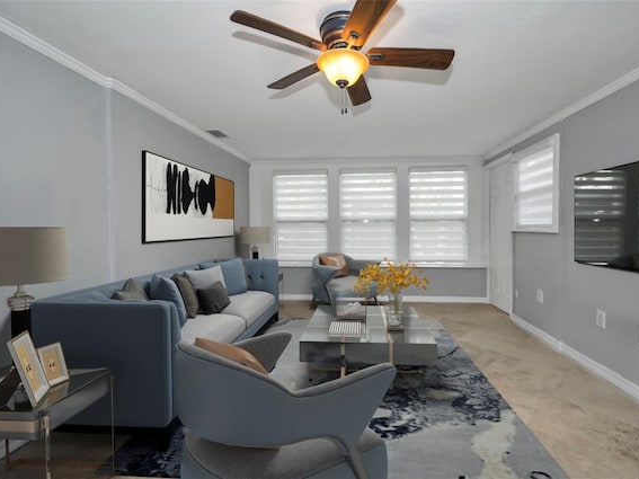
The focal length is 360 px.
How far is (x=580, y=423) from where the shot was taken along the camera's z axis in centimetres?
223

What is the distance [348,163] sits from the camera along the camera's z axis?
6.08 metres

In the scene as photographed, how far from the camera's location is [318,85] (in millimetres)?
2981

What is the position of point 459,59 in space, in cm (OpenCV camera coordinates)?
(97, -125, 245)

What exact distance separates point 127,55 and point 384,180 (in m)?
4.29

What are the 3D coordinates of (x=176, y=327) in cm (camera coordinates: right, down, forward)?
(-80, 49, 206)

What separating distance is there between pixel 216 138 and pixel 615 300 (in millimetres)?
4652

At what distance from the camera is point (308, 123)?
4.05 metres

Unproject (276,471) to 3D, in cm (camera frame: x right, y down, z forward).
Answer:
(-14, 77, 120)

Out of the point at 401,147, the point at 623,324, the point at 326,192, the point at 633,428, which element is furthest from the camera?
the point at 326,192

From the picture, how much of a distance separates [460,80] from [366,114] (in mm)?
1104

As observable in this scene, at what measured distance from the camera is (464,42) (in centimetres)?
223

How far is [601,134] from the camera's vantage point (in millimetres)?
2947

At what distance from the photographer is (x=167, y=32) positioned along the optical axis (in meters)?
2.19

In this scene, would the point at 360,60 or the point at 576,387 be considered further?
the point at 576,387

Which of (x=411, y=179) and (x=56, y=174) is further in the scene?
(x=411, y=179)

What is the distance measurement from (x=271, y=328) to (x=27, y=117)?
10.3 ft

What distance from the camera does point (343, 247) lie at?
6182mm

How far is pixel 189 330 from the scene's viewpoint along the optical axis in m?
2.69

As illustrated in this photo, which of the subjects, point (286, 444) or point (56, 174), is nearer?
point (286, 444)

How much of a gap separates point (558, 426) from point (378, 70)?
107 inches

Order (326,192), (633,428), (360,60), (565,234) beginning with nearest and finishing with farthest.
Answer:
(360,60) < (633,428) < (565,234) < (326,192)

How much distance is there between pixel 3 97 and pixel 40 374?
5.25ft
